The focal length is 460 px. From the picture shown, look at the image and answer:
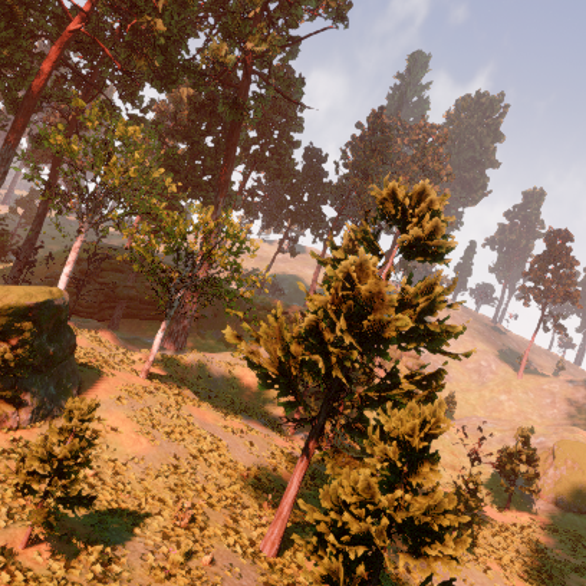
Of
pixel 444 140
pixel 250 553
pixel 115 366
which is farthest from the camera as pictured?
pixel 444 140

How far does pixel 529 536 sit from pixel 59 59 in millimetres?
44121

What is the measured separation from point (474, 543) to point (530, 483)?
15.4 metres

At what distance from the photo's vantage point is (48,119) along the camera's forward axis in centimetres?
6226

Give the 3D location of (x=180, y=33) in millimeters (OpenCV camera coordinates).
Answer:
(-8899, -20467, 35503)

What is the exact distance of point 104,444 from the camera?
17922mm

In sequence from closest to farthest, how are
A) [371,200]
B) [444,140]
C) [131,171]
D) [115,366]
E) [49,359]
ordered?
[49,359] < [115,366] < [131,171] < [371,200] < [444,140]

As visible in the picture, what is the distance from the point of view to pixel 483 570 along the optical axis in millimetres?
21445

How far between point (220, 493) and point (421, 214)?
13.0 metres

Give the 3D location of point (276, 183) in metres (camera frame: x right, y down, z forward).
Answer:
(-2.51, -16.49, 68.02)

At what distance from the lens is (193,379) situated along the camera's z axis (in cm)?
3379

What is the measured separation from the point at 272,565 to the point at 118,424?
28.2 ft

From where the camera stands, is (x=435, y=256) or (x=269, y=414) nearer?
(x=435, y=256)

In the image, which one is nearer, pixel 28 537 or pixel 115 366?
pixel 28 537

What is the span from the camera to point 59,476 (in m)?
11.4

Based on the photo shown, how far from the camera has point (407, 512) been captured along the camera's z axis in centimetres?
792

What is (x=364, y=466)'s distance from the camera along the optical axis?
14.5m

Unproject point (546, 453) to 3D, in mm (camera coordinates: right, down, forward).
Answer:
(20844, 13109, 38465)

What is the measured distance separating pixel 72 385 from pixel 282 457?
10.8 metres

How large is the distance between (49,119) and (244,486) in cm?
6207

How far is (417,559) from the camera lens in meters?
8.13

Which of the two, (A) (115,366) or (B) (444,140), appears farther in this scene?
(B) (444,140)

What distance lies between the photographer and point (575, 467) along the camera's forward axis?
3620 centimetres
